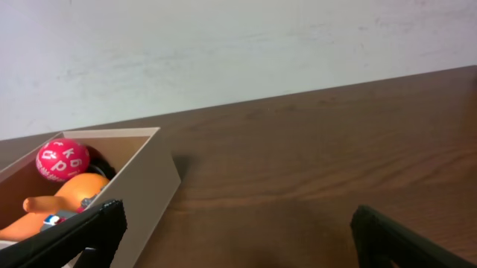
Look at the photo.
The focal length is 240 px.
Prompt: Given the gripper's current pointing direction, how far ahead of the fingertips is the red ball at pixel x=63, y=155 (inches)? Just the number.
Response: 8.7

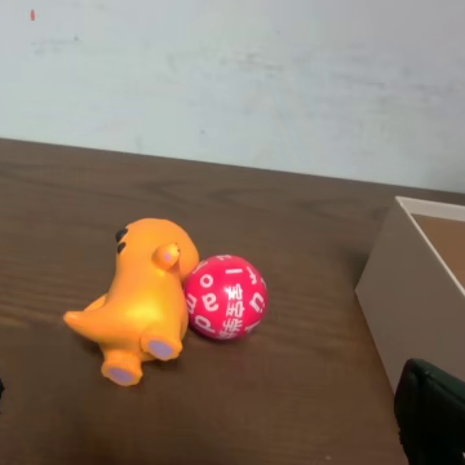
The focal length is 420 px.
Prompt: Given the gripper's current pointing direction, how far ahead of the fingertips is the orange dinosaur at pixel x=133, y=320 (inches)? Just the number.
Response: 5.3

